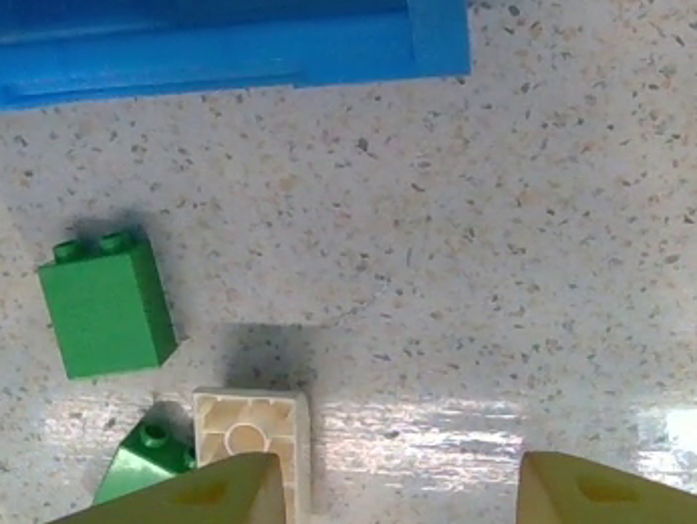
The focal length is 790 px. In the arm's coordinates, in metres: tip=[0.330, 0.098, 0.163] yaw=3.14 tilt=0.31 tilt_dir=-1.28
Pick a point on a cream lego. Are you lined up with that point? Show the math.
Cream lego: at (254, 436)
Spot straight below the gripper: (442, 233)
Error right in the picture ≈ -0.056 m
Error up in the picture ≈ -0.059 m
Picture right, in the arm's axes = (cos(yaw), sin(yaw)) = (cos(3.14), sin(3.14)) = (-1.000, 0.002)
Picture up, in the arm's axes = (-sin(yaw), cos(yaw)) = (-0.002, -1.000)
Move = error right * picture right + error up * picture up = -0.056 * (-1.000, 0.002) + (-0.059) * (-0.002, -1.000) = (0.056, 0.059) m
New position = tip + move = (0.330, 0.098) + (0.056, 0.059) = (0.386, 0.157) m
Length of the move = sqrt(0.056^2 + 0.059^2) = 0.081 m
Lined up (within 0.02 m)? 0.081 >= 0.02, so no
